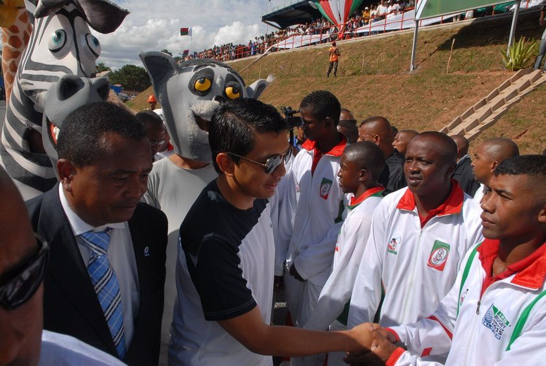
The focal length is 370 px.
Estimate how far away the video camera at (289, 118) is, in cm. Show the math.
Opposite edges: (288, 106), (297, 127)
Actual span ≈ 16.7 cm
Apparent span = √((297 - 288)² + (127 - 106)²) = 23 px
Depth = focal length × actual span / apparent span = 370 × 16.7 / 23 = 268.7 cm
